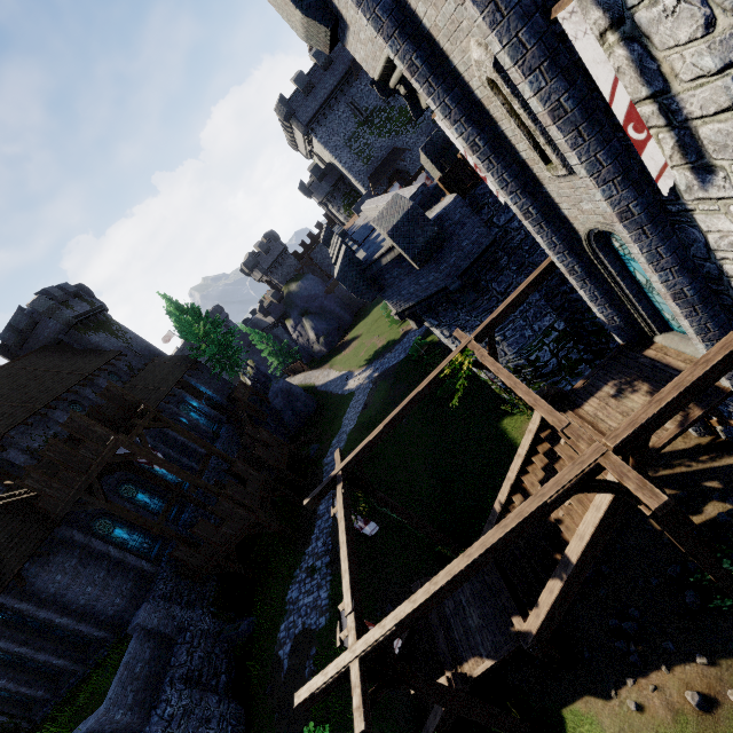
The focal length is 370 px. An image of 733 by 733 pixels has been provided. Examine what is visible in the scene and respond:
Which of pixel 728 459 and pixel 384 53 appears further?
pixel 728 459

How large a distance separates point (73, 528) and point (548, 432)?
2417 centimetres

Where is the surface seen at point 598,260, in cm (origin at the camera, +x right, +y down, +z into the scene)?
(545, -249, 861)

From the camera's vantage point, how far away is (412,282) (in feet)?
47.3

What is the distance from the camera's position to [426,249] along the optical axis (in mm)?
12688

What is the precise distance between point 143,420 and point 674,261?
72.6 feet

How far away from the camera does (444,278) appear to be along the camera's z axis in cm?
1366

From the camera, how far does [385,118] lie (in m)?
41.1

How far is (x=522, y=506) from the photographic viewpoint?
6453mm

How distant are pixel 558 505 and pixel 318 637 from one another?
14274mm

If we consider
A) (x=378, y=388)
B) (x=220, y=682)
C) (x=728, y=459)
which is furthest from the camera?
(x=378, y=388)

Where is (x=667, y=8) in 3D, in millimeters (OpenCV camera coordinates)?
(3004, -3576, 3662)

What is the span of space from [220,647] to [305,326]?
42.2 meters

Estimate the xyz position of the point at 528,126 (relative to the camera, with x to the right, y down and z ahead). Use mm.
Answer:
(2864, -4240, 6477)

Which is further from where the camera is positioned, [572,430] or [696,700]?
[696,700]

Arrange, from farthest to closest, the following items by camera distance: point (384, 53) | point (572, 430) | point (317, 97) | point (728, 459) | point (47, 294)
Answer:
point (317, 97) → point (47, 294) → point (728, 459) → point (384, 53) → point (572, 430)

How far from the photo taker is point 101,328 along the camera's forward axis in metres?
39.1

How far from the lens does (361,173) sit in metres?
42.9

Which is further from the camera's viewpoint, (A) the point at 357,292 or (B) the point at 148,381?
(B) the point at 148,381

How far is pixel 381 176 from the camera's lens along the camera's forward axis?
140 feet

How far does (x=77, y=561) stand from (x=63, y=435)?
39.1ft

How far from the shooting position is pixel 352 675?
7.03 m

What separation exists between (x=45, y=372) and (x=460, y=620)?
1453 inches
